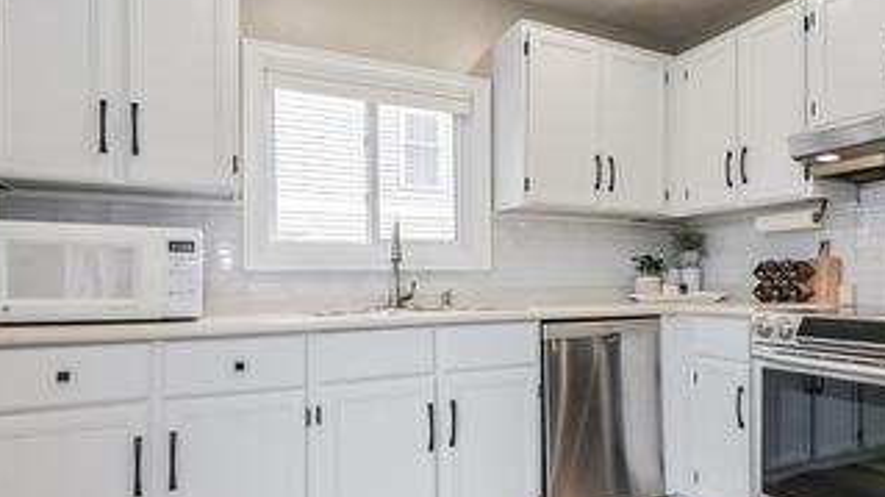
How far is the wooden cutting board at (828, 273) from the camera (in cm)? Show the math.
Opposite edges: (830, 240), (823, 307)
Physical span ≈ 32.4 cm
Apparent span = √((830 - 823)² + (307 - 240)²) = 67 px
Focal length ≈ 630 px
Depth = focal length × physical span / apparent span = 630 × 32.4 / 67 = 304.7 cm
